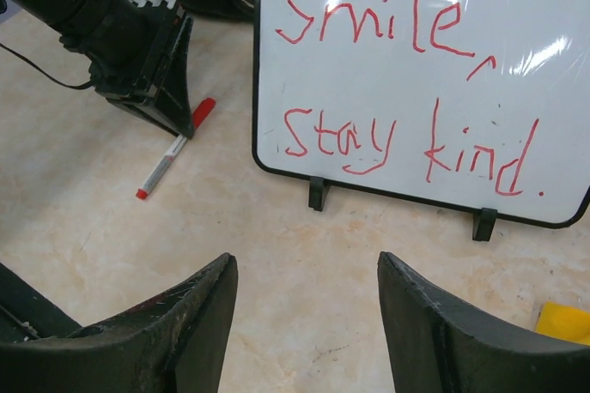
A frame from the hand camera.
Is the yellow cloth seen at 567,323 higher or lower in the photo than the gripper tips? lower
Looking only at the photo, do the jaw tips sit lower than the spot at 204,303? no
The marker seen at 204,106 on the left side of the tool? yes
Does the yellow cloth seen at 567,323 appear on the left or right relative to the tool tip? right
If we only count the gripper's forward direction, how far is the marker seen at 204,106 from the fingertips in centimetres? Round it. 29
